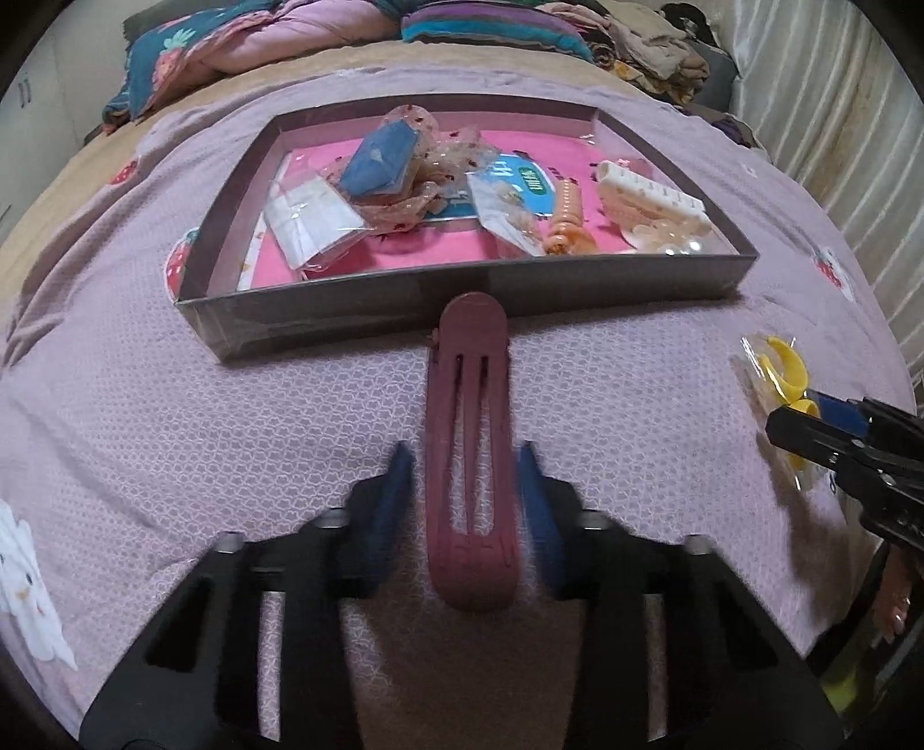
**Question:** Could you estimate how far the grey tray is from the camera? Reply in plain English.
**Answer:** The grey tray sits 12.8 centimetres from the camera.

**Question:** Could you estimate how far the maroon hair clip is from the camera? Reply in plain English.
**Answer:** The maroon hair clip sits 11.5 centimetres from the camera.

**Question:** Any idea how wide the maroon hair clip is? Reply in plain English.
**Answer:** In reality, the maroon hair clip is 2.9 centimetres wide.

**Question:** Please estimate how far the maroon hair clip at (x=469, y=450) lies from the grey tray at (x=347, y=315). Reply in plain English.
**Answer:** The maroon hair clip and the grey tray sit about 6.7 centimetres from each other.

